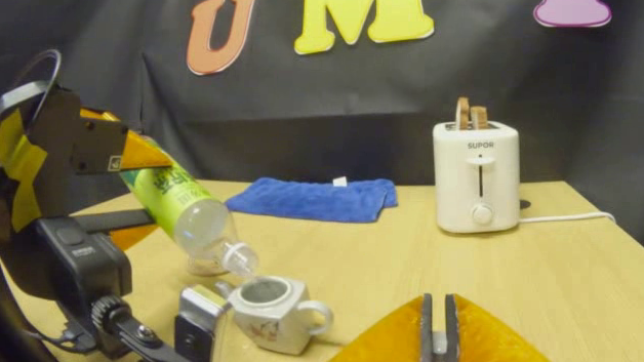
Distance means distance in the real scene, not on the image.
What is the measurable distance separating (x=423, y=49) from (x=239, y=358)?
688 millimetres

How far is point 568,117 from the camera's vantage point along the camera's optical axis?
0.531 meters

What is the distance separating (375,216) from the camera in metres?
0.577

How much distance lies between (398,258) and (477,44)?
499mm

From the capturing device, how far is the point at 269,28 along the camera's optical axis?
858 millimetres

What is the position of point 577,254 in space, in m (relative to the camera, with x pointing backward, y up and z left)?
(-0.316, -0.108, -0.304)

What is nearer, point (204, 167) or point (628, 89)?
point (628, 89)

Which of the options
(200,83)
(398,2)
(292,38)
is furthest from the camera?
(200,83)

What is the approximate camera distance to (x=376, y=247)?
0.462 metres

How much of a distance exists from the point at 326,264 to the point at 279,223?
20.5 cm

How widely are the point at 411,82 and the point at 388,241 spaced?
40.4 centimetres

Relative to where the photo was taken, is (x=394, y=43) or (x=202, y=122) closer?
(x=394, y=43)

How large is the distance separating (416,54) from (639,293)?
64.2 centimetres

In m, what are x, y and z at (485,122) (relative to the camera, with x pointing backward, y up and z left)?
(-0.484, 0.109, -0.256)

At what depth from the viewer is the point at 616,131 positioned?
47.2 centimetres

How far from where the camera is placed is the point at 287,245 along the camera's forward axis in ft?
1.663

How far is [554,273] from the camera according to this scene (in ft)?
0.962

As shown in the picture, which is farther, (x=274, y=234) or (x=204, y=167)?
(x=204, y=167)

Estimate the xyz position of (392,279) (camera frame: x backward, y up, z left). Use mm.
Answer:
(-368, -128, -75)

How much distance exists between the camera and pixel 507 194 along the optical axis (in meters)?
0.421

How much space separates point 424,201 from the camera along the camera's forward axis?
0.634 m

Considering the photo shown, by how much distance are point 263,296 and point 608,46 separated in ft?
2.396

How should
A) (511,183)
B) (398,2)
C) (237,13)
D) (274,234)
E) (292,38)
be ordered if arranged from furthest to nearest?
(237,13), (292,38), (398,2), (274,234), (511,183)
